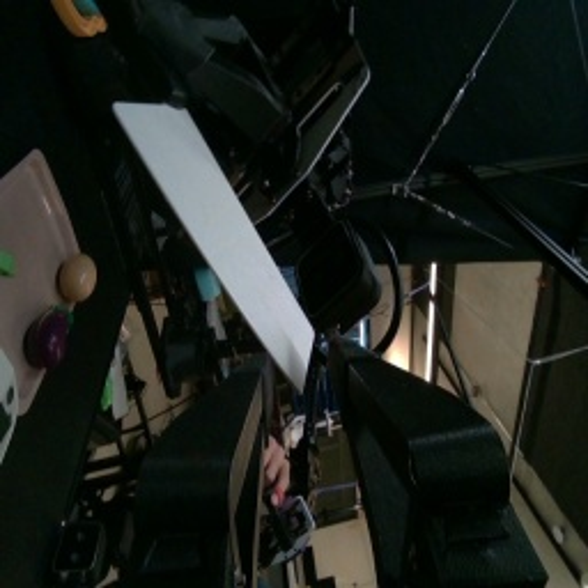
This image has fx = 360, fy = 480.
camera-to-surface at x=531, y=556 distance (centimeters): 6.5
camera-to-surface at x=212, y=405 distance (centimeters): 9.6
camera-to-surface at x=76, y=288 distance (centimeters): 47.5
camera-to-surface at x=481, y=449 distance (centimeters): 7.3
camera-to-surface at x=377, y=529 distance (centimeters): 10.2
